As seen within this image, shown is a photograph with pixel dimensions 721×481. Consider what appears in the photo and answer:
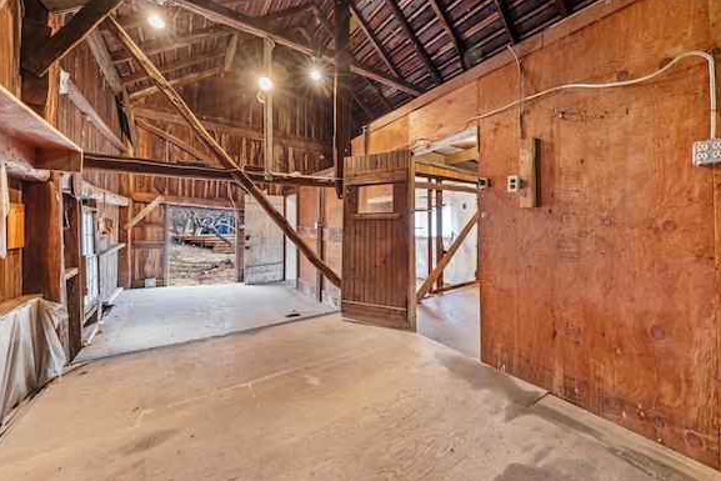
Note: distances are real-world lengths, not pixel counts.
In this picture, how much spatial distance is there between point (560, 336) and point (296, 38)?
4.91m

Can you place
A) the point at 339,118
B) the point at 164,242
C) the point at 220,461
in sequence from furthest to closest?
the point at 164,242 → the point at 339,118 → the point at 220,461

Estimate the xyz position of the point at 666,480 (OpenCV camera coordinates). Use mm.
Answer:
(1460, 1139, 1314)

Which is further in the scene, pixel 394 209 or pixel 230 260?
pixel 230 260

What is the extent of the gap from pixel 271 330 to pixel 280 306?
1343mm

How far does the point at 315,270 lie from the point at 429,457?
4.09m

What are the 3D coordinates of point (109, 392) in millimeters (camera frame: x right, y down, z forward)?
(-1820, 1107, 2223)

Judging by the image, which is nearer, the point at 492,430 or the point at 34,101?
the point at 492,430

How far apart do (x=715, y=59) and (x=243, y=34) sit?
6.75 m

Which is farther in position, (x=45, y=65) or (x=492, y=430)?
(x=45, y=65)

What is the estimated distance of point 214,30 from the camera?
16.2 ft

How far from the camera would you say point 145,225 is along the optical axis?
22.0 ft

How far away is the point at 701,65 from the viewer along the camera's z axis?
53.5 inches

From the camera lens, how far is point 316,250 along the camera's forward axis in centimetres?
542

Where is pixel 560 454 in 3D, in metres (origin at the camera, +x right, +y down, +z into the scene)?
(1.07, 1.13, 1.50)

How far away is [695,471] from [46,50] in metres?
4.73

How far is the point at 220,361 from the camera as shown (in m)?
2.72

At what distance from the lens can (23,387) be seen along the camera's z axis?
212 cm

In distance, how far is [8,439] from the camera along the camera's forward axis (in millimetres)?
1746

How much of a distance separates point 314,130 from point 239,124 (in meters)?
1.95

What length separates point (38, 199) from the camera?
2421mm

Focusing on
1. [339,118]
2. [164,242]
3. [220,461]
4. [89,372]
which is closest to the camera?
[220,461]

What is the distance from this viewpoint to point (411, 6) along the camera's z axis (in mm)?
4559
